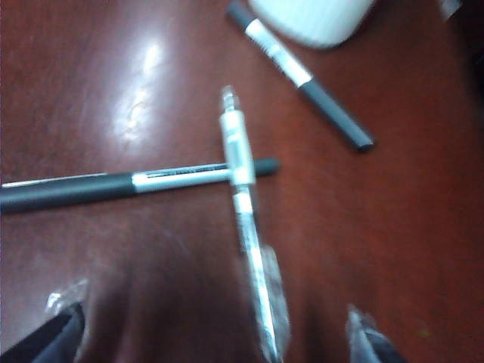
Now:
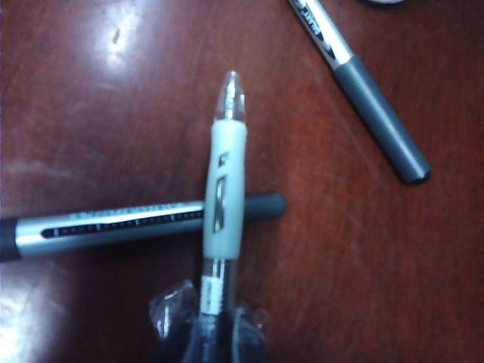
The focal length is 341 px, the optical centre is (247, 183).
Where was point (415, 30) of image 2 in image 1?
[354, 59]
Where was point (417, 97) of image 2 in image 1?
[362, 99]
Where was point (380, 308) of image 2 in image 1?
[354, 229]
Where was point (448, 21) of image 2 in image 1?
[378, 51]
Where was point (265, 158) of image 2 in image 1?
[264, 141]
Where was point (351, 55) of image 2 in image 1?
[311, 77]
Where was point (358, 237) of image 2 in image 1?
[332, 186]
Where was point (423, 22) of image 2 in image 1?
[360, 54]
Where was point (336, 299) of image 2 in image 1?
[322, 223]
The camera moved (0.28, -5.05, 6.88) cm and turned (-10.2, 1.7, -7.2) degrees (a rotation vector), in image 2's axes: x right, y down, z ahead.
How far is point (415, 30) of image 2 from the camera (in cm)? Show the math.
Same point in image 1: (354, 59)
Lens distortion: small
Without the rotation = (354, 59) rotated by (10.2, -1.7, 7.2) degrees = (371, 2)
Disparity in x = 371 - 415 = -44 px
Pixels from centre = 371 - 247 = 124 px
Depth = (focal length * move right - pixels from centre * move ahead) / disparity = (341 * 0.28 - 124 * 6.88) / (-44) = (95.48 - 853.12) / (-44) = -757.64 / (-44) = 17.2 cm
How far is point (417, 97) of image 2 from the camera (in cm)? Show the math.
Same point in image 1: (362, 99)
Lens distortion: small
Without the rotation = (362, 99) rotated by (10.2, -1.7, 7.2) degrees = (371, 48)
Disparity in y = 48 - 97 = -49 px
Pixels from centre = 48 - 183 = -135 px
Depth = (focal length * move down - pixels from centre * move ahead) / disparity = (341 * (-5.05) - (-135) * 6.88) / (-49) = (-1722.05 - (-928.8)) / (-49) = -793.25 / (-49) = 16.2 cm
